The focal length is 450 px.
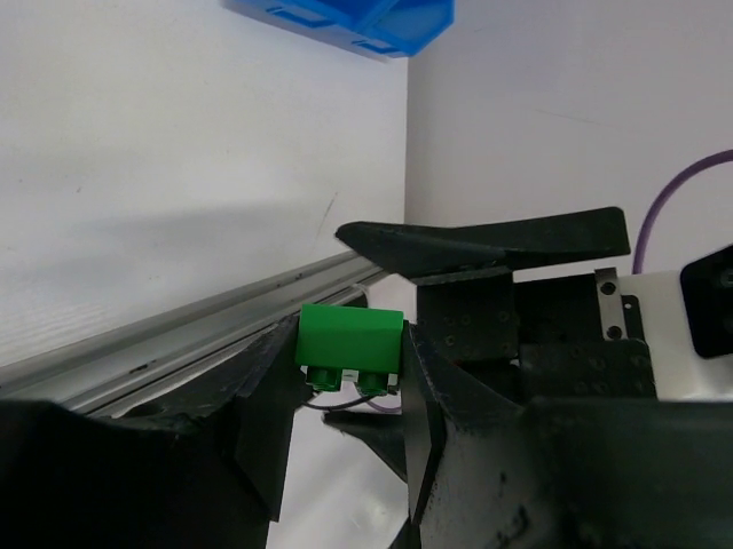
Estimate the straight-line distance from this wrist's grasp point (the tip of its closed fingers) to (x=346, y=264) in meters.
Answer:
0.516

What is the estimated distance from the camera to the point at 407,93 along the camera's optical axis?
2.424ft

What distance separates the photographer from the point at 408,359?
0.366 feet

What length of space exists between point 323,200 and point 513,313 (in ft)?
1.326

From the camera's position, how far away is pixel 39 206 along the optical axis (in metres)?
0.294

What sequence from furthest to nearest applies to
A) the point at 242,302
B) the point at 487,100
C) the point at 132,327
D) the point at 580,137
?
1. the point at 487,100
2. the point at 580,137
3. the point at 242,302
4. the point at 132,327

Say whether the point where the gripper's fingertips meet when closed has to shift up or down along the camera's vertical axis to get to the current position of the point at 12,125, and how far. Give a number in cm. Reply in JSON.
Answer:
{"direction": "up", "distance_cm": 11.2}

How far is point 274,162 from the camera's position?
48.6cm

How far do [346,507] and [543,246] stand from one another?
70.2 centimetres

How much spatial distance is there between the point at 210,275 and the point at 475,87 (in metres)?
0.536

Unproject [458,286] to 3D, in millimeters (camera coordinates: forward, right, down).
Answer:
(221, 45, 4)

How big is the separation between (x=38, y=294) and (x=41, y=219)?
51 millimetres

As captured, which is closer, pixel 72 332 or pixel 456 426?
pixel 456 426

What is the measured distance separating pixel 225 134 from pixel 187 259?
0.403ft

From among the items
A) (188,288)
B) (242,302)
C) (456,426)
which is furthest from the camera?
(242,302)

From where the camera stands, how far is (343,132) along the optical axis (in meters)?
0.593

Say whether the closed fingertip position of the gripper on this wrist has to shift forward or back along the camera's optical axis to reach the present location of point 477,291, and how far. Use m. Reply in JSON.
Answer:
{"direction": "forward", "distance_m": 0.068}

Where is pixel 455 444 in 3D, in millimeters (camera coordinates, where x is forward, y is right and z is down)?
(53, 10, 19)

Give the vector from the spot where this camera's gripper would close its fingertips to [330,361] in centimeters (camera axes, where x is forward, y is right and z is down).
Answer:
(-1.4, -0.5, 0.8)

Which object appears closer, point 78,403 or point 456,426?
point 456,426

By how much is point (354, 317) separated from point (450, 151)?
0.691 m

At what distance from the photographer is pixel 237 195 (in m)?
0.446

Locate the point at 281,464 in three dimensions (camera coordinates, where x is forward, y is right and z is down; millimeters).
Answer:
(115, -22, 48)

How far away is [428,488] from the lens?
73mm

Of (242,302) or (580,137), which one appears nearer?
(242,302)

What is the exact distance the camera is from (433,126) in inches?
30.54

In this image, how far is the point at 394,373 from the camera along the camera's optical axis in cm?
13.5
